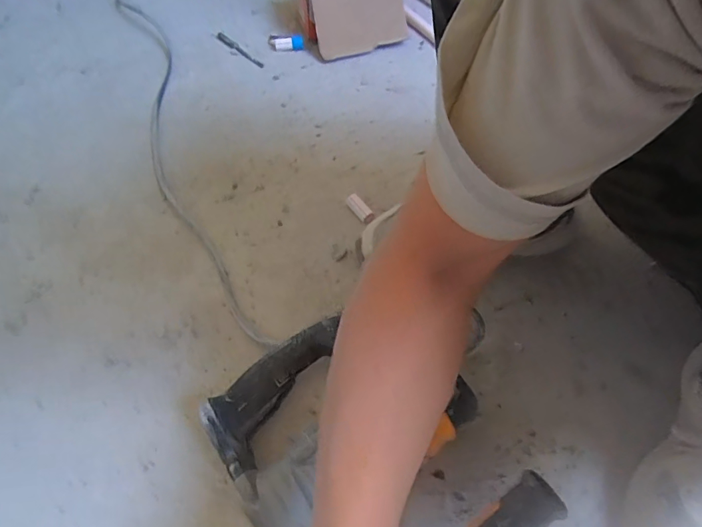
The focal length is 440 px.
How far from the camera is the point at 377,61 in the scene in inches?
32.12

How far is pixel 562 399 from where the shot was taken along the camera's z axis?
50.2 centimetres

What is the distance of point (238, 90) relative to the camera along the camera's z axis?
0.78m

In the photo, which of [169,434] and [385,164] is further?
[385,164]

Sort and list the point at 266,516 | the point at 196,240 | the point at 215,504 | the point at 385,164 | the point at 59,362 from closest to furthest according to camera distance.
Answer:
the point at 266,516
the point at 215,504
the point at 59,362
the point at 196,240
the point at 385,164

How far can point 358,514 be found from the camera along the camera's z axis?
0.830 ft

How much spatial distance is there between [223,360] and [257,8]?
766 mm

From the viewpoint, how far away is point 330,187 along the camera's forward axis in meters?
0.68

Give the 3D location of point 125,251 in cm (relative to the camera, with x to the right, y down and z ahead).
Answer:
(-31.3, -1.6, 61.8)

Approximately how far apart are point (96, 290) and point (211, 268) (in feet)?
0.50

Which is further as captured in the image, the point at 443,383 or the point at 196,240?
the point at 196,240

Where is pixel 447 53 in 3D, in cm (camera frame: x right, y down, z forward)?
(5.0, -10.9, 23.0)

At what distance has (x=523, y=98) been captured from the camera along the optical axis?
20.3cm

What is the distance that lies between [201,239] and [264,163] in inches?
6.29

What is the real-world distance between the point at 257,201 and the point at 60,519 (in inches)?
17.11

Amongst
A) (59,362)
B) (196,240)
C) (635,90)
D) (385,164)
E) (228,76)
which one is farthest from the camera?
(228,76)

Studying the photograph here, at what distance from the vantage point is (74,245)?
620 mm

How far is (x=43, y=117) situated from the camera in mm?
765

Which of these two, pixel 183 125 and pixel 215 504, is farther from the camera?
pixel 183 125

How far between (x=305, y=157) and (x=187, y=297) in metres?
0.28

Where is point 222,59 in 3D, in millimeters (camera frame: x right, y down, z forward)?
(-242, -384, 837)

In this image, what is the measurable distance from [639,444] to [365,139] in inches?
21.25

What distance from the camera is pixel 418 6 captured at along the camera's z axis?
908mm
